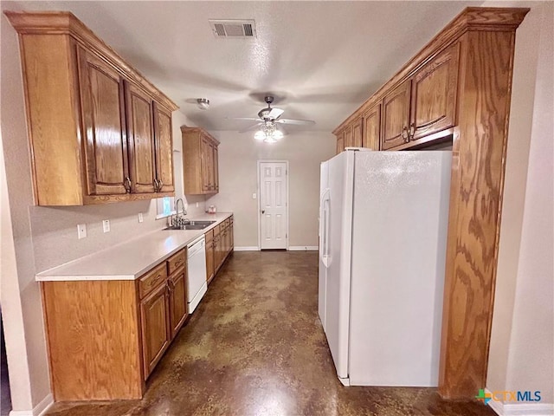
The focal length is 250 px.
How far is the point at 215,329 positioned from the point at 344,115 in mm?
3723

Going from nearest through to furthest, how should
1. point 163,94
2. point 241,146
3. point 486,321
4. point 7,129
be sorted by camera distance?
1. point 7,129
2. point 486,321
3. point 163,94
4. point 241,146

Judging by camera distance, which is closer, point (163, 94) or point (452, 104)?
point (452, 104)

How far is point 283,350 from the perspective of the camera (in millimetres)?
2305

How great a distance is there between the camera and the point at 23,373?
5.17 ft

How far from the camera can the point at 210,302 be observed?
10.5ft

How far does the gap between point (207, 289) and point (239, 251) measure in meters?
2.15

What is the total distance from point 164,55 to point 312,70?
1397mm

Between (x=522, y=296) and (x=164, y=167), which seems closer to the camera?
(x=522, y=296)

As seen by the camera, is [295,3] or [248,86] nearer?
[295,3]

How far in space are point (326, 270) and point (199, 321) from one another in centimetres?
155

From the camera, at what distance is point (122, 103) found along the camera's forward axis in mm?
1986

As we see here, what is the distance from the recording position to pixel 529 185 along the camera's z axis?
1490 millimetres

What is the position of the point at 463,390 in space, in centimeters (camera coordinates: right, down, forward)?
(133, 130, 177)

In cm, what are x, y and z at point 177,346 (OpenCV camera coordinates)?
(-94, 132, 237)

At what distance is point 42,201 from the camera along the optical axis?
5.23ft

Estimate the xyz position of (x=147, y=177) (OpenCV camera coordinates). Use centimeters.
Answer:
(-124, -29, 238)

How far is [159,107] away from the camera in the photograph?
2.63 meters

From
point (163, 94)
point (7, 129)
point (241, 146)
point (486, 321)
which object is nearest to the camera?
point (7, 129)

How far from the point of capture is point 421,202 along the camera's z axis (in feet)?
5.81

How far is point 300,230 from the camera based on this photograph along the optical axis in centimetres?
578

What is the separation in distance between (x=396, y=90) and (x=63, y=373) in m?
3.54

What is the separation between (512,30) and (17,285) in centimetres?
340
